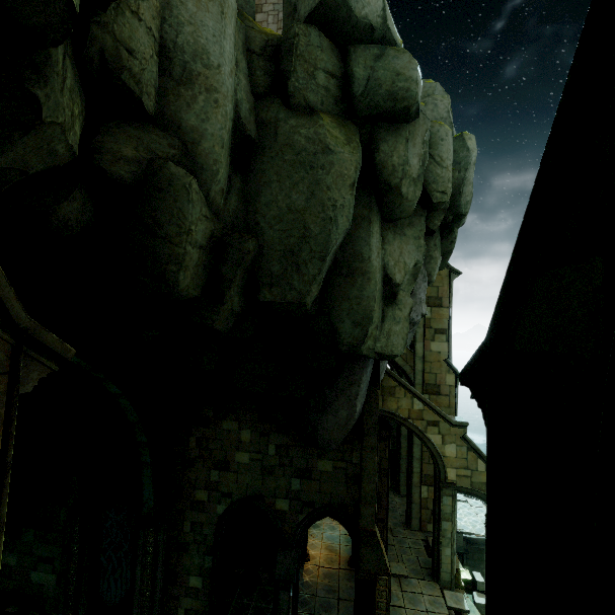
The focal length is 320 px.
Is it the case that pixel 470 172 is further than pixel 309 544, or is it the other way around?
pixel 309 544

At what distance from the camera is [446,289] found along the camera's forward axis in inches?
793

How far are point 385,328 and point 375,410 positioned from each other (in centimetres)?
338

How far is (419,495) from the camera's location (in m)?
19.4

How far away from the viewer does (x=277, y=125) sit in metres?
8.45

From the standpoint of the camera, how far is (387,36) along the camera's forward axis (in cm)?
902

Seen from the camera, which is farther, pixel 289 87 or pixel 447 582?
pixel 447 582

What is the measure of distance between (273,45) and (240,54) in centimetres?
119

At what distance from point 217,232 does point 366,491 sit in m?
10.5

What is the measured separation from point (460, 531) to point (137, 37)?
25874mm

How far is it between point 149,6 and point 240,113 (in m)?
2.55

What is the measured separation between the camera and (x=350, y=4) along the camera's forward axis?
8427 millimetres

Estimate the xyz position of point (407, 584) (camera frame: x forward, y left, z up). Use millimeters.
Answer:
(15043, -4631, -12782)

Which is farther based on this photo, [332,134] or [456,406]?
[456,406]

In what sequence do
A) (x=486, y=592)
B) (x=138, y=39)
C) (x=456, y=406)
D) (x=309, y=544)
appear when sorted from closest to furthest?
(x=486, y=592)
(x=138, y=39)
(x=309, y=544)
(x=456, y=406)

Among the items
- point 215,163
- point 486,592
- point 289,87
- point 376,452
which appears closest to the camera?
point 486,592

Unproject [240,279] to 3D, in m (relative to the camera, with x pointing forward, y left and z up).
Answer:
(8.41, 1.74, 0.74)

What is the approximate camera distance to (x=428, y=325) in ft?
66.0

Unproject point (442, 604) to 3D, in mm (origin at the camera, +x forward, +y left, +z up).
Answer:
(14057, -5812, -12811)

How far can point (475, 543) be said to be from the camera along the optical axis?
62.4 feet

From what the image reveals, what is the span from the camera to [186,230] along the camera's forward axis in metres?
6.50

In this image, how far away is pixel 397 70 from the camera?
889 centimetres

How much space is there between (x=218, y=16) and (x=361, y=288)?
293 inches
